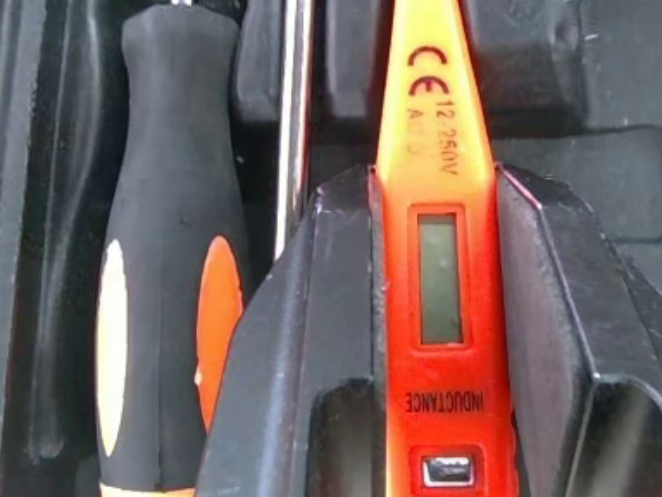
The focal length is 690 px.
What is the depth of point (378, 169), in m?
0.094
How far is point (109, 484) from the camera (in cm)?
9.5
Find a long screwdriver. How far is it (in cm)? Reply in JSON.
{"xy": [178, 194], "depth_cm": 10.3}
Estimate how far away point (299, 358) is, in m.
0.062
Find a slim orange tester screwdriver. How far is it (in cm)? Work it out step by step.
Pixel: (450, 430)
Edge pixels: (378, 183), (494, 180)
Size in the image = √((494 − 378)² + (183 − 180)²) = 116 px
True size ≈ 1.5 cm
Depth = focal length × true size ÷ size in the image = 690 × 1.5 ÷ 116 = 8.9 cm
